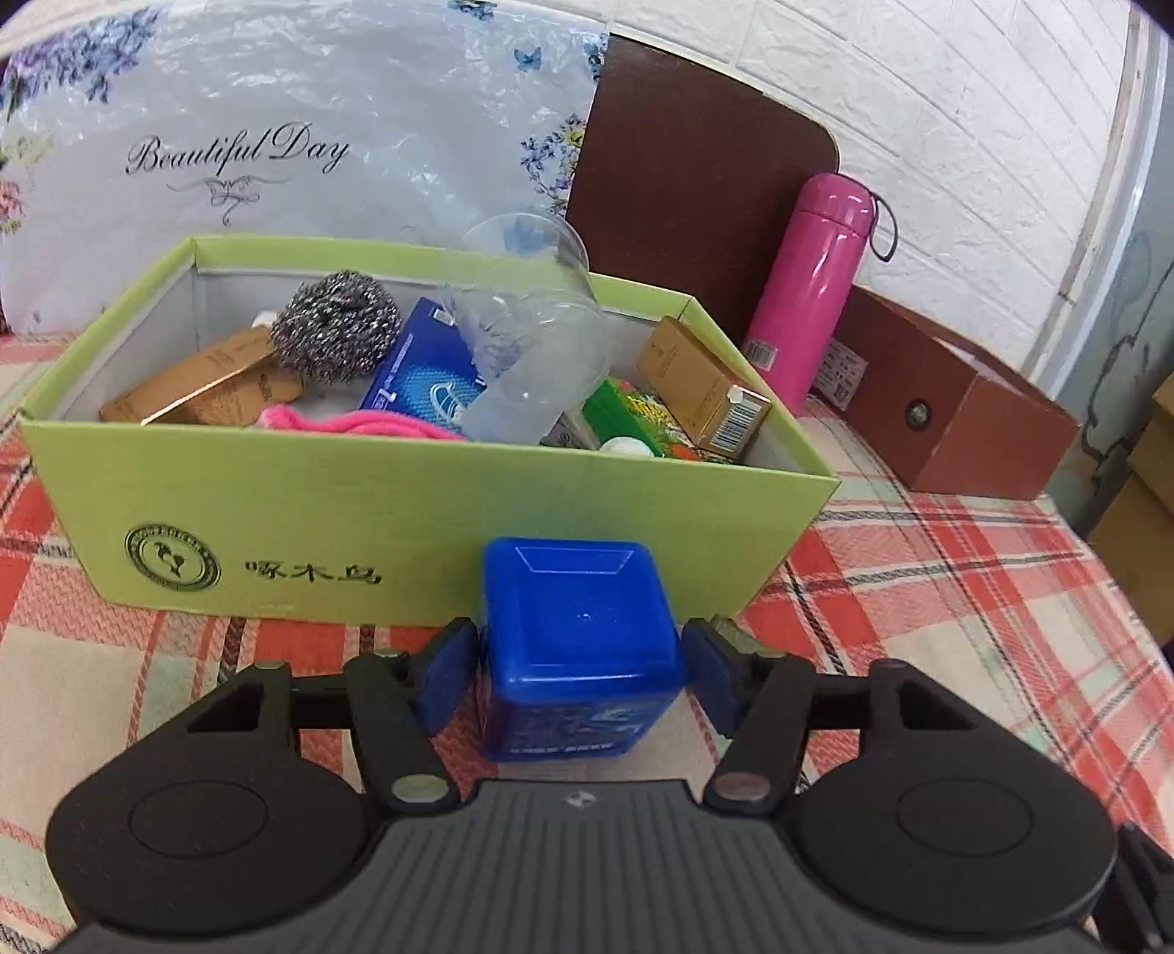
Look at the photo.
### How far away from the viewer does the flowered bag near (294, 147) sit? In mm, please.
Approximately 267 mm.

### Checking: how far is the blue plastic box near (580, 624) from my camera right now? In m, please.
Approximately 0.142 m.

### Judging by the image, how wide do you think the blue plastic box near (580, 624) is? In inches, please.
Approximately 2.0 in.

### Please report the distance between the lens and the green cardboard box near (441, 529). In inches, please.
Approximately 6.2 in.

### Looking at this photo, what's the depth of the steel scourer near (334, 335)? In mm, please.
Approximately 169 mm.

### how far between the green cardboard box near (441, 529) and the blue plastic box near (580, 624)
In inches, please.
Approximately 2.0 in.

